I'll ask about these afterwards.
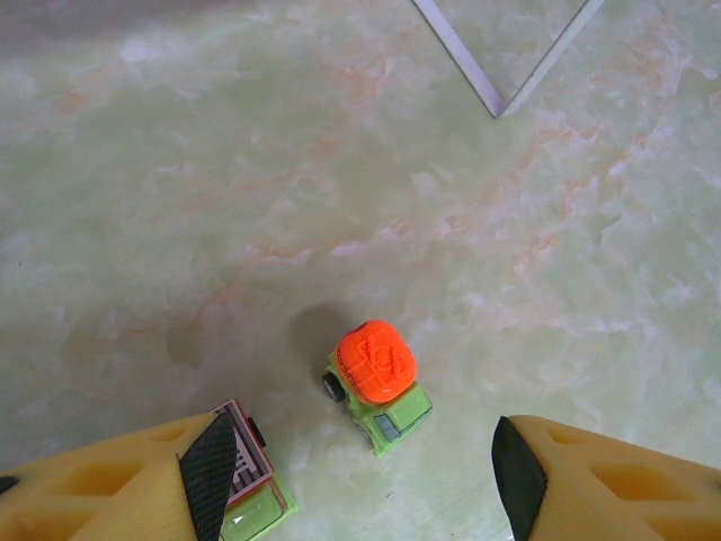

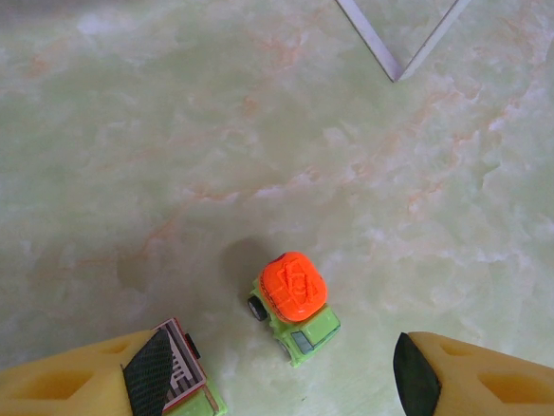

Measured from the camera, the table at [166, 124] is 8.5 in away.
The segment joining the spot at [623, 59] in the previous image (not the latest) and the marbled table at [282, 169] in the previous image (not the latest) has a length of 9.9 in.
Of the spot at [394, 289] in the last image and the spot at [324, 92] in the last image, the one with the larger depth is the spot at [324, 92] in the last image.
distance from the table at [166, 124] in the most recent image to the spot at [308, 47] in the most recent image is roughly 4.4 in
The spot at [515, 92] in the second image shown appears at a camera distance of 11.0 in.
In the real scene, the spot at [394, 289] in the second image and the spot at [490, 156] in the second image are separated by 4.9 in, point to point.
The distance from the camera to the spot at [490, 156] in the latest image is 10.0 in.
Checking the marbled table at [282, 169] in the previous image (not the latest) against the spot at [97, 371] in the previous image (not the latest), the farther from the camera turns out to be the marbled table at [282, 169] in the previous image (not the latest).
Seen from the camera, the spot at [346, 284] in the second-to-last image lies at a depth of 8.2 in.
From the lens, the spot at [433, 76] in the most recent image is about 10.6 in away.
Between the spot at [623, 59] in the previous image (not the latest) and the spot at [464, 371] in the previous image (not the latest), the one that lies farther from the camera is the spot at [623, 59] in the previous image (not the latest).
